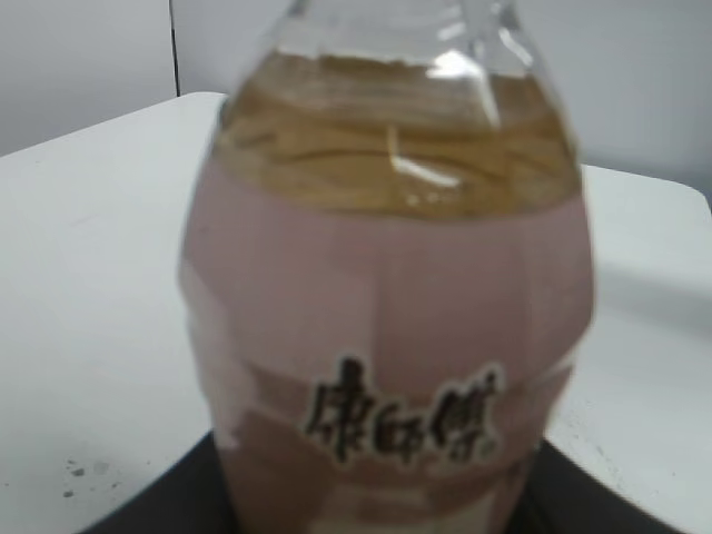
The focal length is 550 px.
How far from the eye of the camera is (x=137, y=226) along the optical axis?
418mm

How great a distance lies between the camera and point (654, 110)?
1.761ft

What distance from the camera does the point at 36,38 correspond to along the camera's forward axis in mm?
551

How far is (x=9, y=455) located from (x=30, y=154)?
356mm

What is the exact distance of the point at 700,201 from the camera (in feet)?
1.70

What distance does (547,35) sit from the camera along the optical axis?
1.770ft

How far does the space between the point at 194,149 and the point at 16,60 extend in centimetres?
19.2

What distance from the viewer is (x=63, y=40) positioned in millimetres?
576

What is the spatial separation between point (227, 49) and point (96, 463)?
1.769 ft

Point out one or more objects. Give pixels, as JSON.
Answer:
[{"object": "bottle", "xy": [389, 312]}]

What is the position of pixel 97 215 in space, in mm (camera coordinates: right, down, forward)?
(-201, -26, 427)

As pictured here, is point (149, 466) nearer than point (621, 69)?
Yes

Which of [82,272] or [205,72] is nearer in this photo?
[82,272]

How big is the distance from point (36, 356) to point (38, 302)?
0.167ft

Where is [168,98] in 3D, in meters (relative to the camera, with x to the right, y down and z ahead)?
(-0.244, -0.196, 0.717)

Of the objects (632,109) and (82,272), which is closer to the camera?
(82,272)

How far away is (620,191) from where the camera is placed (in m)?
0.53

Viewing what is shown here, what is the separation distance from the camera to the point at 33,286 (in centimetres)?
34.7
